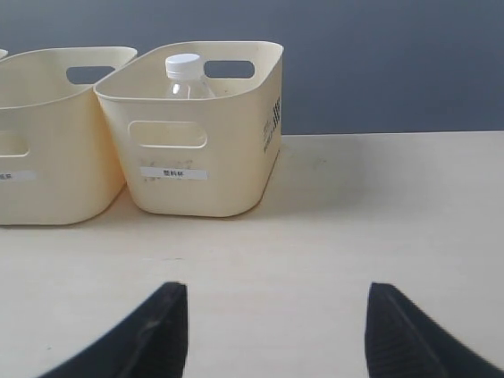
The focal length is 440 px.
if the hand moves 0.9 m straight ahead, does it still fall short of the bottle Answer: Nope
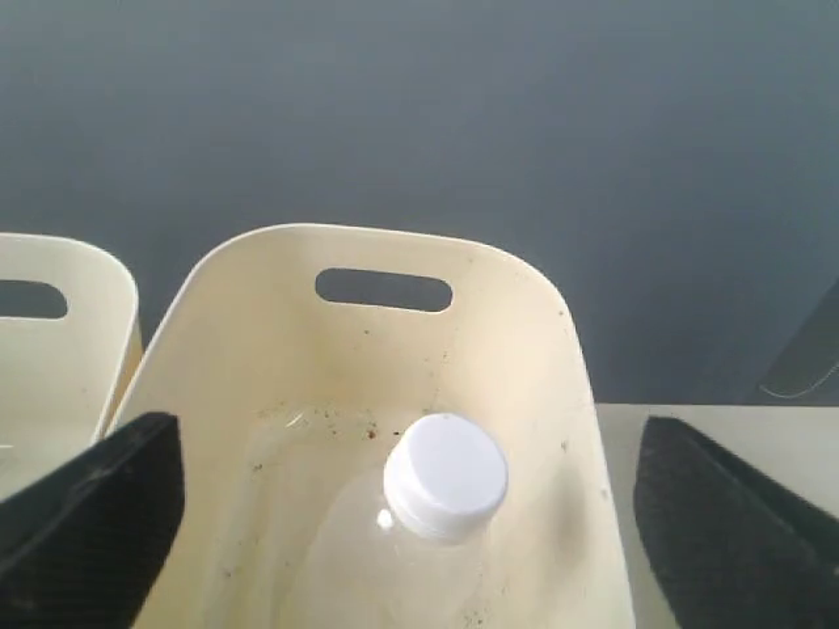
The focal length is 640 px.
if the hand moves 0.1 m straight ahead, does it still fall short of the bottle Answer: Yep
